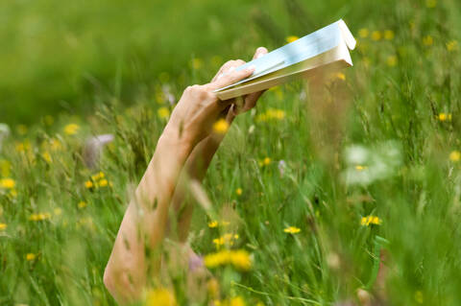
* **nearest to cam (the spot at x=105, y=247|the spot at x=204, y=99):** spot at x=204, y=99
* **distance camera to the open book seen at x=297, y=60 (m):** 1.16
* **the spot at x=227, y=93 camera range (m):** 1.23
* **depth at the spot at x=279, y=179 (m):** 1.59
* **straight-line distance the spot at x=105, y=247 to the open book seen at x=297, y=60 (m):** 0.54
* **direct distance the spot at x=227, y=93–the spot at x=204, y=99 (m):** 0.04
